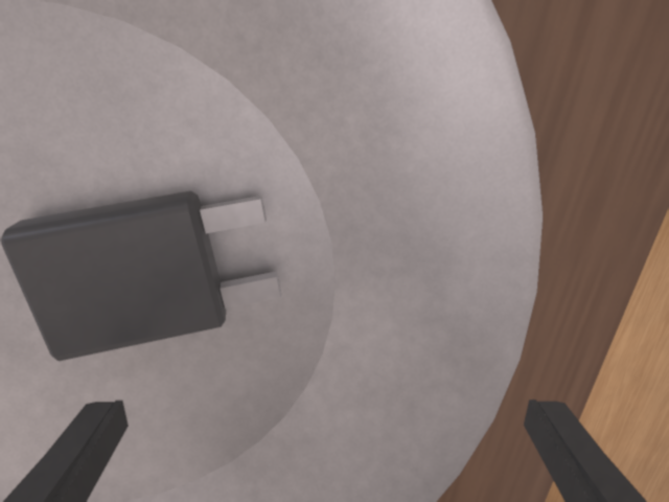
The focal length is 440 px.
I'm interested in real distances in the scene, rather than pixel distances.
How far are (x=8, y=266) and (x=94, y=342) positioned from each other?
0.101 feet

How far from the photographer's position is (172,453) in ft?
0.474

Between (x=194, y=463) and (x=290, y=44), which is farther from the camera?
(x=194, y=463)

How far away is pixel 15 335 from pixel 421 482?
13.0 centimetres

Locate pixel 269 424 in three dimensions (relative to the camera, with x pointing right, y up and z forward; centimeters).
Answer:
(-2.2, -5.8, 14.8)

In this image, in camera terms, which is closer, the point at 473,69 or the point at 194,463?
the point at 473,69

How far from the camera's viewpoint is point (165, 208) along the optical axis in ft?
0.344

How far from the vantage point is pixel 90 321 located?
0.362ft

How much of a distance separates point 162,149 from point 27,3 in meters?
0.040

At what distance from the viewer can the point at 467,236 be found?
12.2 centimetres

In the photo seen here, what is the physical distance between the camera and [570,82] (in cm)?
13.0

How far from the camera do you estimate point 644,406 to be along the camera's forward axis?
130.6 centimetres

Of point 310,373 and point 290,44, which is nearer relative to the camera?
point 290,44

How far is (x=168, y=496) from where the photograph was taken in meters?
0.149

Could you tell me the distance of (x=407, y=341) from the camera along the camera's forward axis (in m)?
0.137

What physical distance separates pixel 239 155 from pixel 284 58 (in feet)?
0.088

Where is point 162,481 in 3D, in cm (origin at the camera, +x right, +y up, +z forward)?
(-5.7, -7.7, 14.8)
